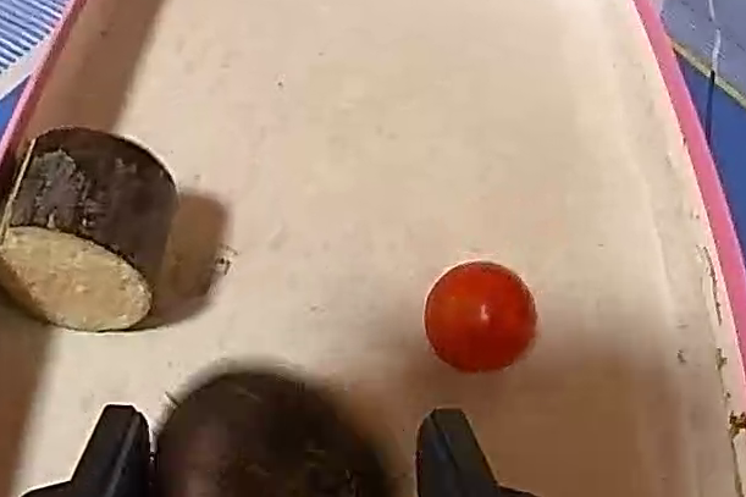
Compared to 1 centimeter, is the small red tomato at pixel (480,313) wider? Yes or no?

Yes.

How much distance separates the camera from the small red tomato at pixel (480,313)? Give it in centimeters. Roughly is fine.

In camera coordinates, the small red tomato at pixel (480,313) has a depth of 16 centimeters.

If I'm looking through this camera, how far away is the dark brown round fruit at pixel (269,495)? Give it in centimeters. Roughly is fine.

The camera sees the dark brown round fruit at pixel (269,495) at a depth of 10 centimeters.

